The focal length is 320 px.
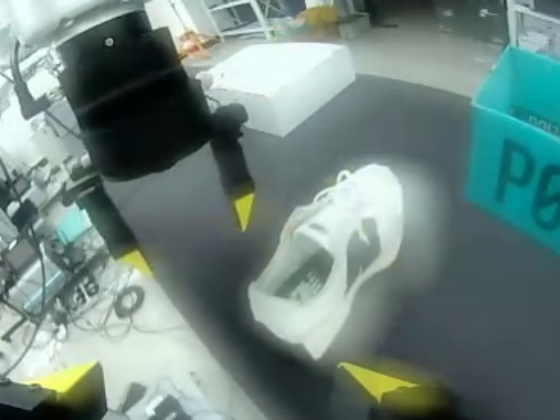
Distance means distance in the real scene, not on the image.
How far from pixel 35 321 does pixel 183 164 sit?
178.6 cm

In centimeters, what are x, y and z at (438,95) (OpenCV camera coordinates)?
(36.4, -26.2, 63.3)

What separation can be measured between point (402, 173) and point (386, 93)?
281 millimetres

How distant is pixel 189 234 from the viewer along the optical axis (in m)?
0.554

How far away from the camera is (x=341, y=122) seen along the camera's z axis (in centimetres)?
65.0

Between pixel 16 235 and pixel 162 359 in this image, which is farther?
pixel 16 235

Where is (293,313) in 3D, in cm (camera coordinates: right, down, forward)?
(1.5, 9.9, 29.8)

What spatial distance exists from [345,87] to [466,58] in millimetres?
2474

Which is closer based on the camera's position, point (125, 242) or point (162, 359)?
point (125, 242)

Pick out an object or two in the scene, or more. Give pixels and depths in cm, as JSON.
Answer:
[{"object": "shoe", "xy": [334, 257], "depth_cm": 32.6}]

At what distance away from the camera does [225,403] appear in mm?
949

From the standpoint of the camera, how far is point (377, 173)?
431 millimetres

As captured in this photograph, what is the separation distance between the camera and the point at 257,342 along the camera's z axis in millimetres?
374

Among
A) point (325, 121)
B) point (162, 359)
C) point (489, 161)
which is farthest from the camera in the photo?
point (162, 359)

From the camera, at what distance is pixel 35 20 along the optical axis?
109 millimetres

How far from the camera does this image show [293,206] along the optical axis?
0.520m

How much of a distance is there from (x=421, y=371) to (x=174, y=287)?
0.377 metres

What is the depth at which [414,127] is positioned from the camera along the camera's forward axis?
1.888 ft
